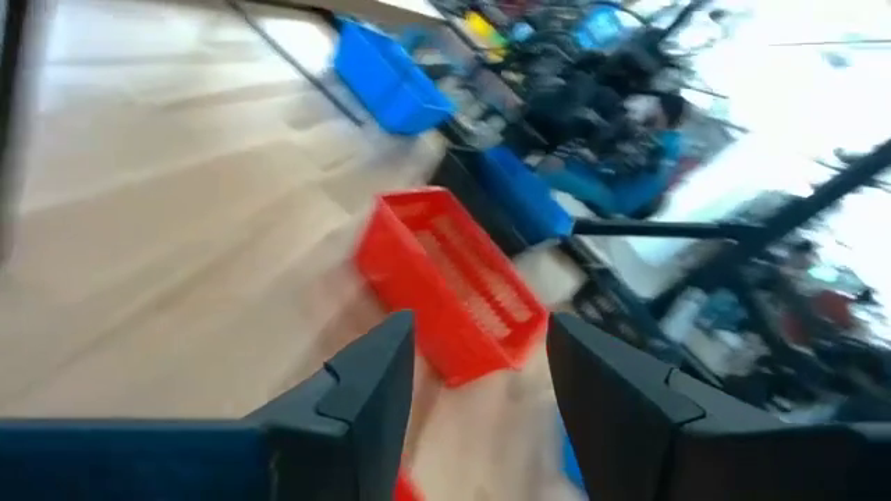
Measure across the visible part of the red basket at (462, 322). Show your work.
Physical size ~ 15.1 cm
Edges: (382, 197), (511, 368)
Size in the image = sqrt((511 - 382)**2 + (368 - 197)**2) = 214 px
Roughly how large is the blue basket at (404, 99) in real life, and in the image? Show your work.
Physical size ~ 15.9 cm
Edges: (343, 31), (428, 128)
Size in the image = sqrt((428 - 343)**2 + (128 - 31)**2) = 129 px
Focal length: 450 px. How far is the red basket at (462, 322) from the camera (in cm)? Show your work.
Distance = focal length * physical size / size in the image = 450 * 15.1 / 214 = 31.8 cm
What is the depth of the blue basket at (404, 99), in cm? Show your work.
Distance = focal length * physical size / size in the image = 450 * 15.9 / 129 = 55.5 cm
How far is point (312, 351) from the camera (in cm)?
26.5
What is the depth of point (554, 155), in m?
0.688
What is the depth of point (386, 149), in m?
0.536
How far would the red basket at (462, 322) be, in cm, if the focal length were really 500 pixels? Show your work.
Distance = focal length * physical size / size in the image = 500 * 15.1 / 214 = 35.3 cm
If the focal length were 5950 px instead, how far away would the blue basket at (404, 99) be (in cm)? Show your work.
Distance = focal length * physical size / size in the image = 5950 * 15.9 / 129 = 733.4 cm
